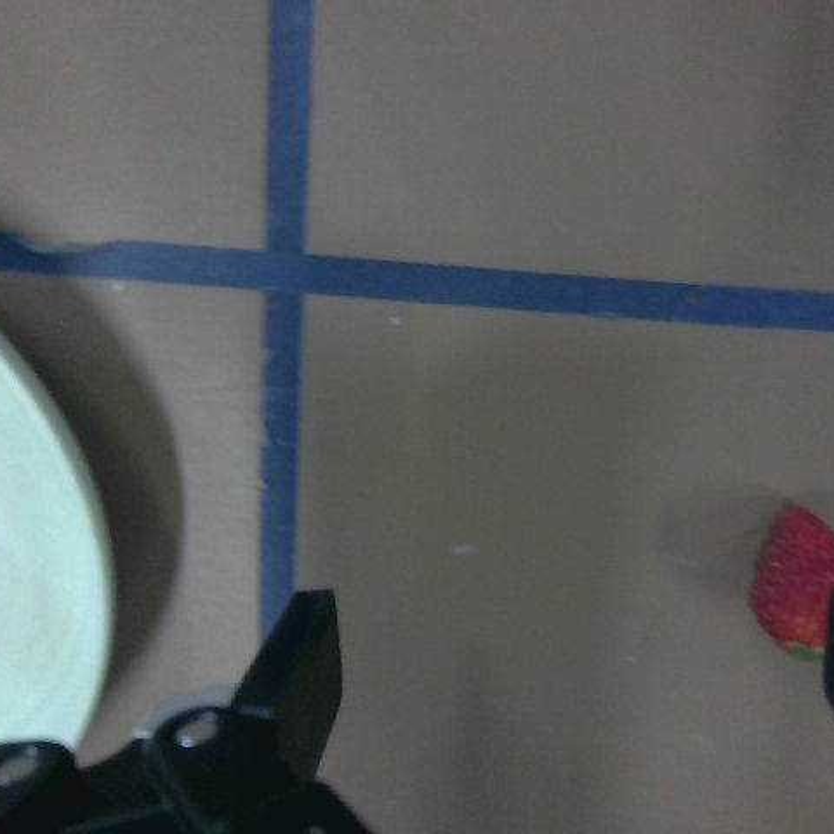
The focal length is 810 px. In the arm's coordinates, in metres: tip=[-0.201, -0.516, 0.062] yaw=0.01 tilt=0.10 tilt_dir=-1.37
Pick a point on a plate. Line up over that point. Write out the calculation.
Plate: pixel (30, 542)
Where the gripper would land: (564, 492)
Gap right in the picture ~ -0.138 m
Gap up in the picture ~ -0.007 m
Picture right, in the arm's axes = (cos(yaw), sin(yaw)) = (cos(0.01), sin(0.01)) = (1.000, 0.010)
Picture up, in the arm's axes = (-sin(yaw), cos(yaw)) = (-0.010, 1.000)
Move = gap right * picture right + gap up * picture up = -0.138 * (1.000, 0.010) + (-0.007) * (-0.010, 1.000) = (-0.138, -0.008) m
Target = tip + move = (-0.201, -0.516) + (-0.138, -0.008) = (-0.339, -0.524) m
Distance to move = sqrt((-0.138)**2 + (-0.008)**2) = 0.138 m
Lined up before the move (within 0.02 m)? 0.138 >= 0.02, so no
